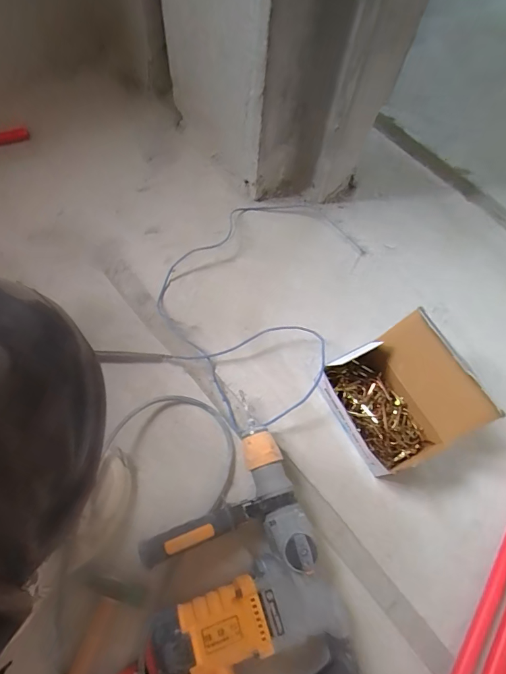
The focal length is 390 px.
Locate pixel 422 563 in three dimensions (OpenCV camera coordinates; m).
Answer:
(0.252, 0.337, 0.566)

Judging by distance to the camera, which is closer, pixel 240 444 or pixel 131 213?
pixel 240 444

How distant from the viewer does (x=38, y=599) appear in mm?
470

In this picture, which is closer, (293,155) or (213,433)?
(213,433)

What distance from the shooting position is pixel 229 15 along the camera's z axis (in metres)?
0.61

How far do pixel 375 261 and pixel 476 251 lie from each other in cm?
20.9

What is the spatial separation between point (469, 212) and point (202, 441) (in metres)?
0.72

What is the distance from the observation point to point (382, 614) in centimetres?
52.7

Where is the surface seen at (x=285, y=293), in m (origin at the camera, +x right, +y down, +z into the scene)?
(0.059, -0.081, 0.730)

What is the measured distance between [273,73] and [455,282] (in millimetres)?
528

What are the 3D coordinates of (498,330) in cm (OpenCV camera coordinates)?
(43.8, -1.1, 70.4)

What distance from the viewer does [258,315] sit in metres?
0.72

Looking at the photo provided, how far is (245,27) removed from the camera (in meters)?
0.59

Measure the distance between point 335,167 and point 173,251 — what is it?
364 millimetres

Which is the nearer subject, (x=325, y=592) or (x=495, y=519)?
(x=325, y=592)

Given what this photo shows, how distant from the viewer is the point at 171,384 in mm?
651

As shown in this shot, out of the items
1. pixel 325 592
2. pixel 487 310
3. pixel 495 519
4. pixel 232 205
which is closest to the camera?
pixel 325 592

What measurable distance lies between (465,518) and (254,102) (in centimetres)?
74.7

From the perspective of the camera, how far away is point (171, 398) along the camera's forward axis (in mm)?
628

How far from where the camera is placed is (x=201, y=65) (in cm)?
73.6

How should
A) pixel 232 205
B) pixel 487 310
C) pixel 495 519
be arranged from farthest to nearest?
pixel 232 205 > pixel 487 310 > pixel 495 519

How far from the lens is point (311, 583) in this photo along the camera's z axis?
0.48m

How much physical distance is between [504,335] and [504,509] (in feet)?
0.96
